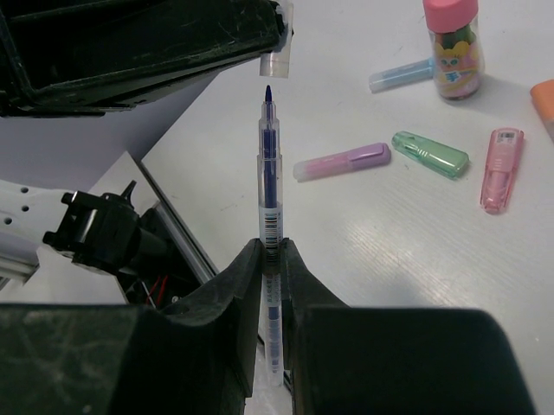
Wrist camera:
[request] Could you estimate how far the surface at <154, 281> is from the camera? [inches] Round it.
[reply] Roughly 18 inches from the viewpoint.
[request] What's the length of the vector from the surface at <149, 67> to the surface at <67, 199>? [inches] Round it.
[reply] It comes to 13 inches.
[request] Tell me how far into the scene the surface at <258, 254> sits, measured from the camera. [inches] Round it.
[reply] Maybe 5 inches.
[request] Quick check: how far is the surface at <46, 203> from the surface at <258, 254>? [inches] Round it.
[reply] Around 13 inches, point to point.
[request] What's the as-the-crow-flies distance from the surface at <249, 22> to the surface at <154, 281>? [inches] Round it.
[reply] They're about 17 inches apart.
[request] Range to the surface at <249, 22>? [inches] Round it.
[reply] 4 inches from the camera.
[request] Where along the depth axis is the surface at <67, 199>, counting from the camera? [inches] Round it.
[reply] It's 15 inches away.
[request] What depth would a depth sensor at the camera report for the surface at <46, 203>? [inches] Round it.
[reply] Its depth is about 14 inches.
